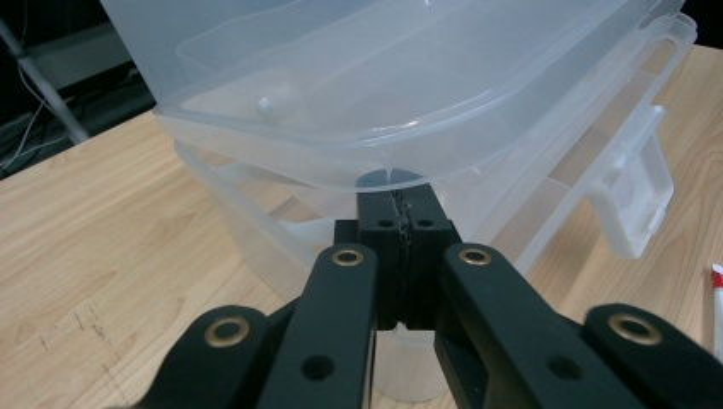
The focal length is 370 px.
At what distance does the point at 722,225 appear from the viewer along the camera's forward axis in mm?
262

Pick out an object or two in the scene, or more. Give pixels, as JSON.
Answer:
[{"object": "box", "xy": [410, 94]}]

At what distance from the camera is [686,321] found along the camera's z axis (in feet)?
0.710

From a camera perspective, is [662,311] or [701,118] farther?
[701,118]

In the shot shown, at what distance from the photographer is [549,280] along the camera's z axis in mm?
240

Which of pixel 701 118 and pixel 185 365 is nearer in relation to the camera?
pixel 185 365

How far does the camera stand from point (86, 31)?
4.340ft

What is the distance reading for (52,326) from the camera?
0.772 feet

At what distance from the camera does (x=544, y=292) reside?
23.4cm

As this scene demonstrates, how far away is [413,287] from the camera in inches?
3.50

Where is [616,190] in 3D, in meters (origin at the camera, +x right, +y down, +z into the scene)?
(0.123, -0.007, 0.178)

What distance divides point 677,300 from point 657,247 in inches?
1.60

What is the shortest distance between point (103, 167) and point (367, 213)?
349mm

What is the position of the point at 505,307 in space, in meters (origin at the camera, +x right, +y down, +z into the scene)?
(0.024, 0.017, 0.062)

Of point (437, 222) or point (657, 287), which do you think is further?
point (657, 287)

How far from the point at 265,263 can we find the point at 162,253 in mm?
92

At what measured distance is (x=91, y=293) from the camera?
0.821 ft

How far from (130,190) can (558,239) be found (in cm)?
34.8
